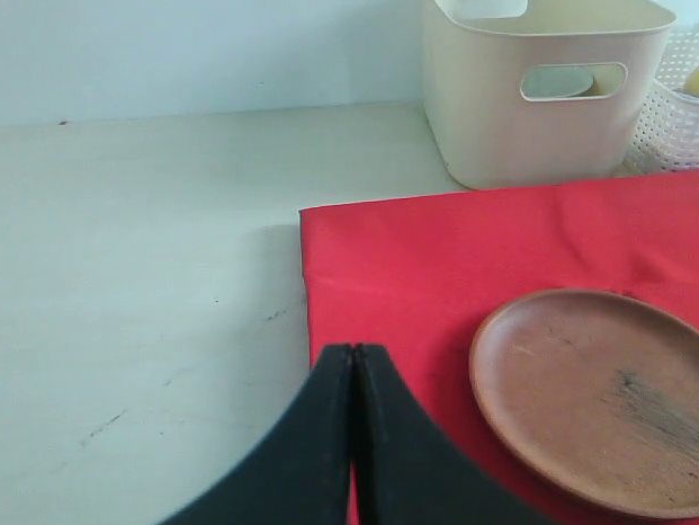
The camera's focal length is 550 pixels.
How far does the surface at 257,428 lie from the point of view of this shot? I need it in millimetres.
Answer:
roughly 306 mm
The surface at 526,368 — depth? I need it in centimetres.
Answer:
roughly 31.2 cm
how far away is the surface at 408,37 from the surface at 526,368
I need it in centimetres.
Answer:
roughly 42.5 cm
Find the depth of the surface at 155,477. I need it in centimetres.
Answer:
roughly 28.6 cm
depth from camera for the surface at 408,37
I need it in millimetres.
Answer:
roughly 604 mm
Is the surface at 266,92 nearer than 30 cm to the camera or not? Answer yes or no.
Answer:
no
